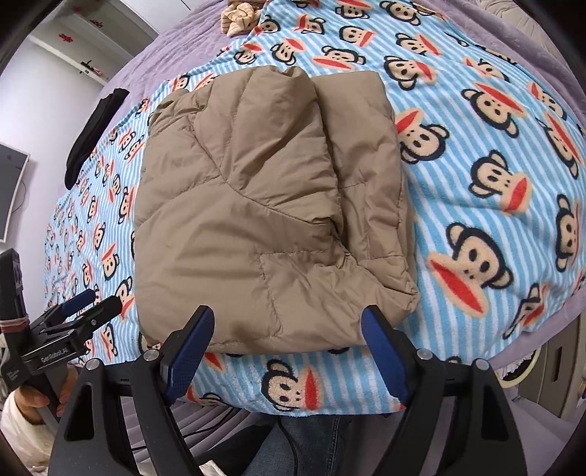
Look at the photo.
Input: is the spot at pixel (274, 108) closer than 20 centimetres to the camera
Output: yes
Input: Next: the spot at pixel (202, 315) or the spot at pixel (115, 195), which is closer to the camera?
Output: the spot at pixel (202, 315)
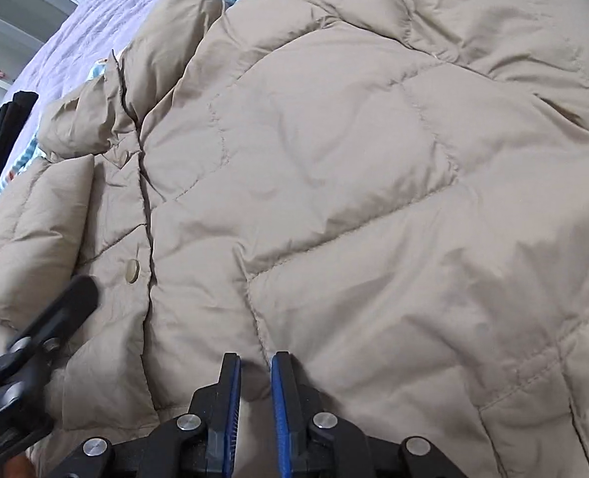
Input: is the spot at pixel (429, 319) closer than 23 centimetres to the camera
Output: yes
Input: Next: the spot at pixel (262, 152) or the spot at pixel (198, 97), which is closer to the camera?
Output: the spot at pixel (262, 152)
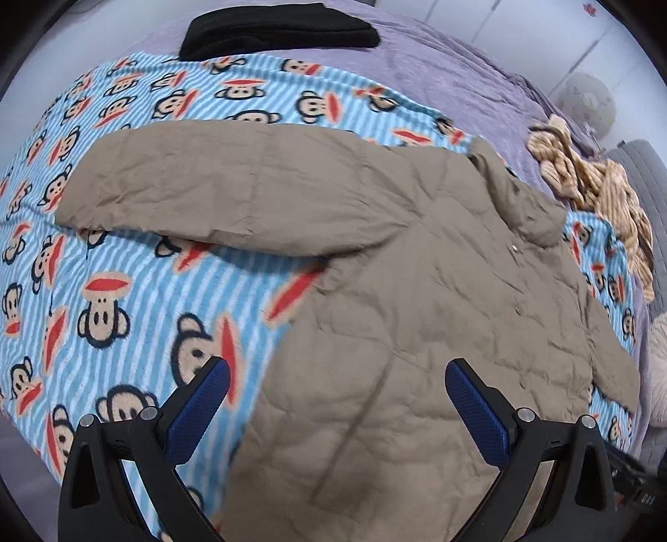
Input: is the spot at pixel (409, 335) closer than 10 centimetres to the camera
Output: no
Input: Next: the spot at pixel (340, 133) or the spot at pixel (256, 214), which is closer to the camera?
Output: the spot at pixel (256, 214)
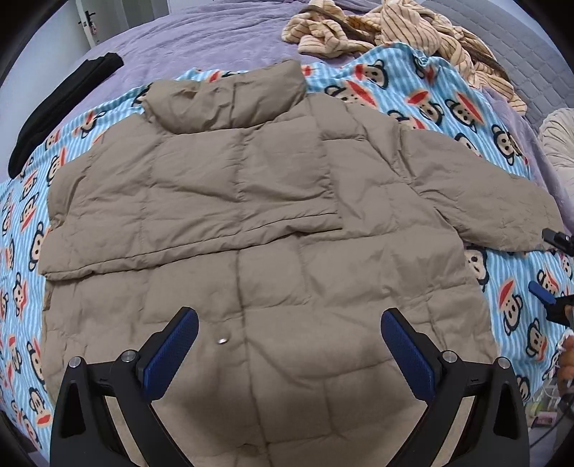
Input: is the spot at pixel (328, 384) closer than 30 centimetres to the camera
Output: yes
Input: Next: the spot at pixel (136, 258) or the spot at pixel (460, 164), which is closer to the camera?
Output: the spot at pixel (136, 258)
